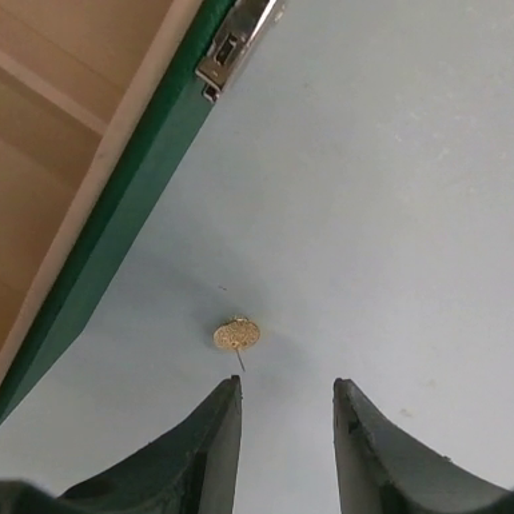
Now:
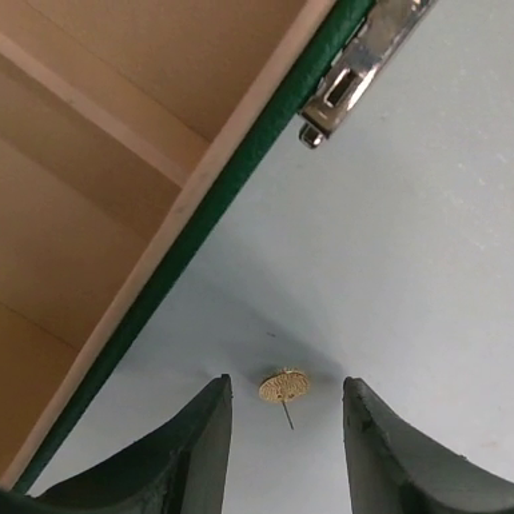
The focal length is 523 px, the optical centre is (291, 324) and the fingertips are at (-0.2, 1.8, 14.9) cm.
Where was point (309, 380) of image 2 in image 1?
[259, 328]
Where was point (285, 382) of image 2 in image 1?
[236, 330]
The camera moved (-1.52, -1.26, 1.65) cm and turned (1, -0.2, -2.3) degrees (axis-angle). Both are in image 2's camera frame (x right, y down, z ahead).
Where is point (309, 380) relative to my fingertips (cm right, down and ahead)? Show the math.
Same point in image 1: (259, 328)
Lens distortion: small
With the camera's turn undone = (259, 328) rotated by (-1, 0.2, 2.3) degrees = (261, 336)
Parallax in x = 261 - 309 = -48 px
Pixels from centre = 261 - 291 = -30 px
Depth = (focal length · move right - pixels from centre · move ahead) / parallax = (523 · (-1.52) - (-30) · 1.65) / (-48) = (-794.96 - (-49.5)) / (-48) = -745.46 / (-48) = 15.5 cm
Right of the camera = (x - centre x) · depth / focal length = (309 - 291) · 15.5 / 523 = 0.5 cm
Down from the camera = (y - centre y) · depth / focal length = (380 - 324) · 15.5 / 523 = 1.7 cm
Offset = (right, down, depth) - fingertips = (0.5, 1.7, 15.5) - (-0.2, 1.8, 14.9) = (0.7, -0.1, 0.6) cm
Between the fingers? yes
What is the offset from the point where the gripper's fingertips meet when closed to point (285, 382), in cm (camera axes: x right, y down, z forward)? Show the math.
Same point in image 1: (236, 330)
Lens distortion: small
With the camera's turn undone = (236, 330) rotated by (-1, 0.2, 2.3) degrees = (237, 337)
Parallax in x = 237 - 285 = -48 px
Pixels from centre = 237 - 291 = -54 px
Depth = (focal length · move right - pixels from centre · move ahead) / parallax = (523 · (-1.52) - (-54) · 1.65) / (-48) = (-794.96 - (-89.1)) / (-48) = -705.86 / (-48) = 14.7 cm
Right of the camera = (x - centre x) · depth / focal length = (285 - 291) · 14.7 / 523 = -0.2 cm
Down from the camera = (y - centre y) · depth / focal length = (382 - 324) · 14.7 / 523 = 1.6 cm
Offset = (right, down, depth) - fingertips = (-0.2, 1.6, 14.7) - (-0.2, 1.8, 14.9) = (0.0, -0.2, -0.2) cm
Between the fingers? yes
